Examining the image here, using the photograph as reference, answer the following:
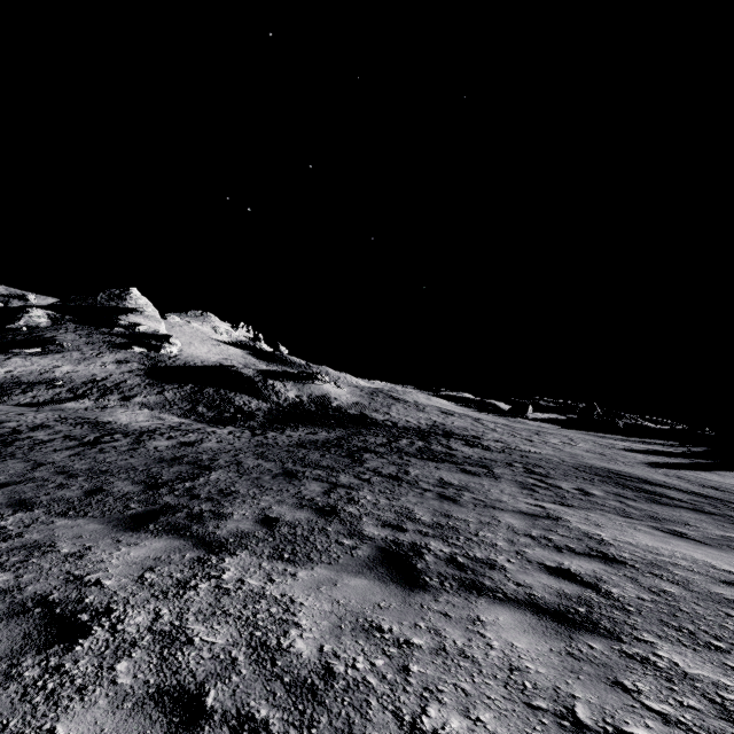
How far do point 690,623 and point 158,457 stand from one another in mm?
12435

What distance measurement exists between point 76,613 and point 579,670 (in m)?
3.73

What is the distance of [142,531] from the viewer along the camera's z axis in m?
5.29

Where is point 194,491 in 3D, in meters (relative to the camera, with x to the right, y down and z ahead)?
(-3.62, 2.61, 7.69)

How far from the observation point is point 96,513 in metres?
6.09

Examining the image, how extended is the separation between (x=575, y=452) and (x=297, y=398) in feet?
85.8

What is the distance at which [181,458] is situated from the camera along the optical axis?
1143 centimetres

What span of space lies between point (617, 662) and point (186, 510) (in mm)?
6146

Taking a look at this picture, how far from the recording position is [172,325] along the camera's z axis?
7756cm

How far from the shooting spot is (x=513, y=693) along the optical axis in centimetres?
221

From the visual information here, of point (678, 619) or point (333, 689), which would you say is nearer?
point (333, 689)

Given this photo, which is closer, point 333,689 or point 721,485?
point 333,689

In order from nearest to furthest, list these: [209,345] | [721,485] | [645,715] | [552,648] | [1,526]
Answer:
[645,715] → [552,648] → [1,526] → [721,485] → [209,345]

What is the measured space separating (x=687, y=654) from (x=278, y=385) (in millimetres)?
39815

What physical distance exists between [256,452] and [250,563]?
9492 millimetres

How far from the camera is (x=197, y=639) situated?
2.60 metres

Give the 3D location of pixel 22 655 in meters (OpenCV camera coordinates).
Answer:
(-2.16, 1.81, 2.30)

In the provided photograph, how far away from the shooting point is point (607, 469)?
15688mm

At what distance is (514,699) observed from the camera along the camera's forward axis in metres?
2.16

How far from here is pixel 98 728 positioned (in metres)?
1.77

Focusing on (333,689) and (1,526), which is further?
(1,526)

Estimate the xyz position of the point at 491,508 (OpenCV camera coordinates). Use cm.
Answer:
(255, 291, 754)

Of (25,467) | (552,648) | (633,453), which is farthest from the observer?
(633,453)
